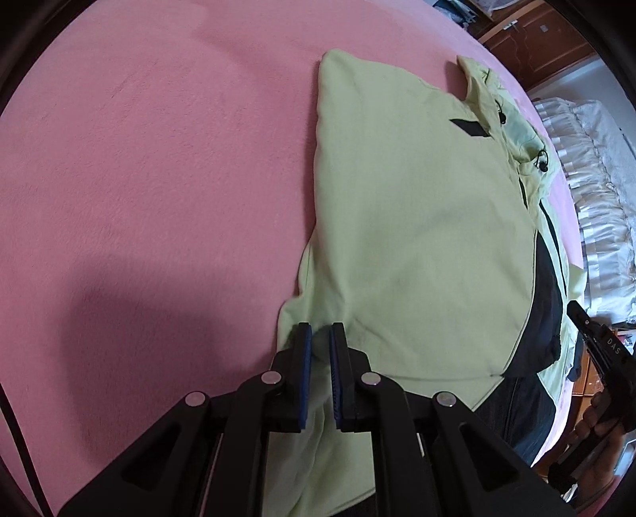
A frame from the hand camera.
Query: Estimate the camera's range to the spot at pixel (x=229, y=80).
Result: around 4.1in
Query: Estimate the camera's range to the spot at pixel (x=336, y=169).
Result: around 4.5in
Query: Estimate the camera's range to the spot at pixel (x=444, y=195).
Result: around 5.6in
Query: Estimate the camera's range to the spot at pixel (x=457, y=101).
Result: around 7.8in
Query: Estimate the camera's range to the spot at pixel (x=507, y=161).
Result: around 8.1in
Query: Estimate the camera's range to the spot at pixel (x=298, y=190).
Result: around 4.5in
